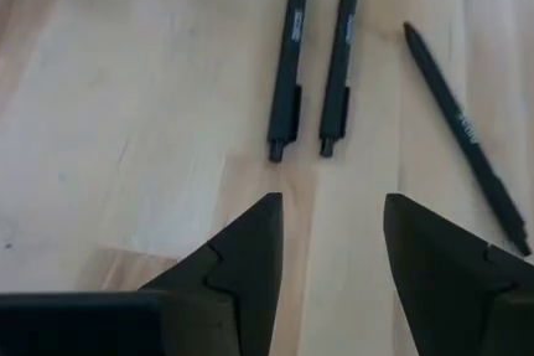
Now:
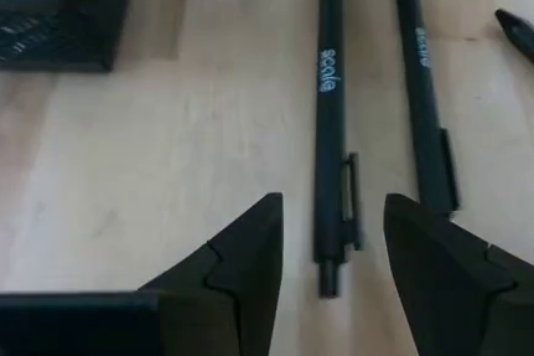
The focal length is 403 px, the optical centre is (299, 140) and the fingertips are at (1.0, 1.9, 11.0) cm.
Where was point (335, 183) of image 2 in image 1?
[289, 99]
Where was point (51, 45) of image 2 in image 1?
out of view
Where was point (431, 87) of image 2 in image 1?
[348, 59]
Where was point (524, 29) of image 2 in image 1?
[419, 40]
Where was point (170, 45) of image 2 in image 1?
out of view
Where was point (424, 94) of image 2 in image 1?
[342, 62]
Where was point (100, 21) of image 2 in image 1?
out of view
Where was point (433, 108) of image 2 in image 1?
[344, 73]
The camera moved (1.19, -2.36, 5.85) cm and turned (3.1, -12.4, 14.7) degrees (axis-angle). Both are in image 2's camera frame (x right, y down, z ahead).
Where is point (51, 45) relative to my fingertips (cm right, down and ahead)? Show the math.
Same point in image 1: out of view, so can't triangulate
Depth by eye ≈ 13.7 cm
Right of the camera ≈ -8.6 cm
Down from the camera ≈ -3.3 cm
Offset = (right, down, depth) − fingertips = (-8.6, -3.3, 13.7) − (1.0, 1.9, 11.0) = (-9.6, -5.2, 2.7) cm
Is that point where the fingertips would close? no
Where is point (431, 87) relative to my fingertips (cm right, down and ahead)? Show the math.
Same point in image 1: (348, 59)
Lens distortion: small
Without the rotation = (348, 59) rotated by (-3.1, 12.4, -14.7) degrees = (418, 57)
Shift in y = 57 − 87 = -30 px
Pixels from centre = 57 − 140 = -83 px
Depth = (focal length × move down − pixels from centre × move ahead) / shift = (403 × (-2.36) − (-83) × 5.85) / (-30) = (-951.08 − (-485.55)) / (-30) = -465.53 / (-30) = 15.5 cm
Right of the camera = (x − centre x) × depth / focal length = (431 − 299) × 15.5 / 403 = 5.1 cm
Down from the camera = (y − centre y) × depth / focal length = (87 − 140) × 15.5 / 403 = -2.0 cm
Offset = (right, down, depth) − fingertips = (5.1, -2.0, 15.5) − (1.0, 1.9, 11.0) = (4.1, -3.9, 4.5) cm
Is that point where the fingertips would close? no
